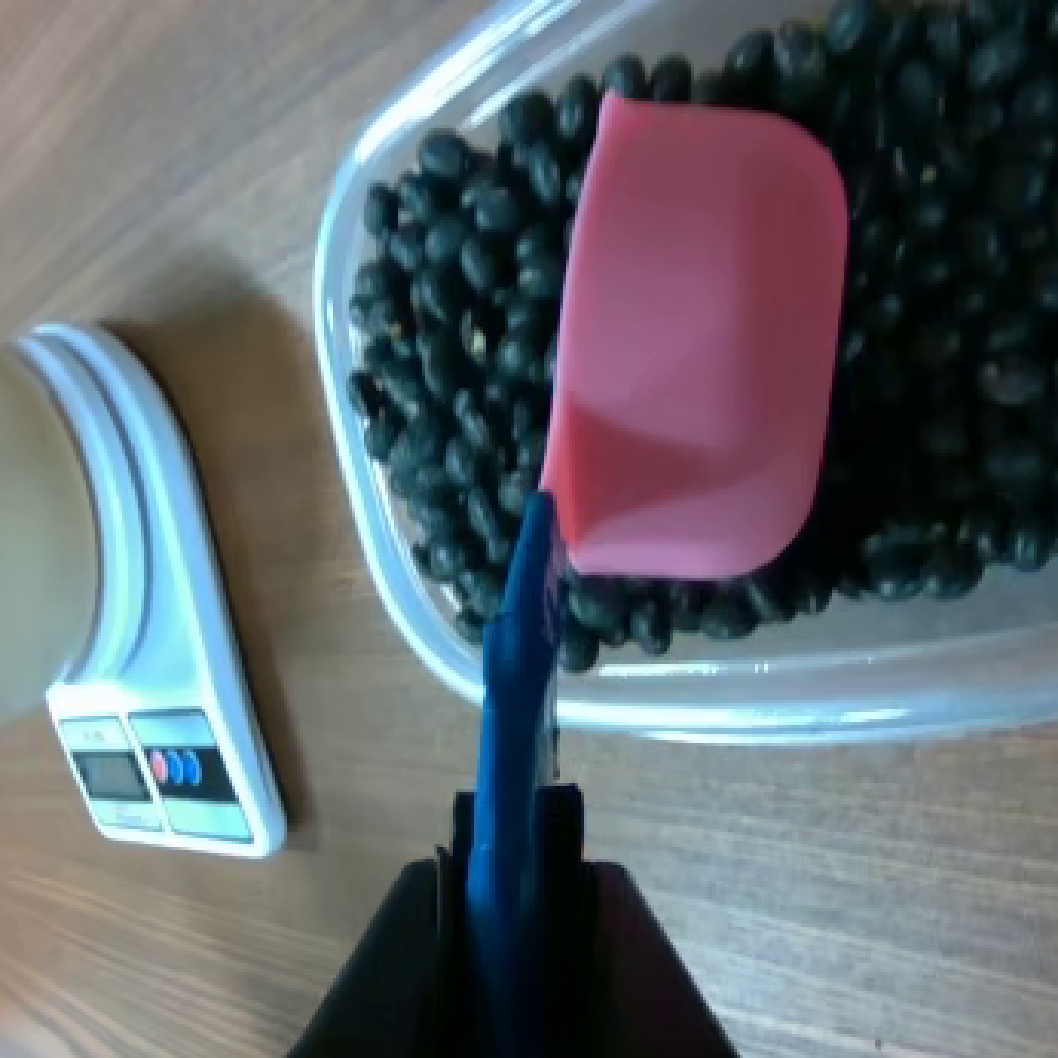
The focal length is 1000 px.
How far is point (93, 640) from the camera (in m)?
0.36
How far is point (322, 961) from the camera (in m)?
0.39
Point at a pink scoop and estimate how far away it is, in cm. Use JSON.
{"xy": [704, 264], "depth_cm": 13.4}
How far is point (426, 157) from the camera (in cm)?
17.5
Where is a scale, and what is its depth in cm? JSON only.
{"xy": [148, 701], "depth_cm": 39.1}
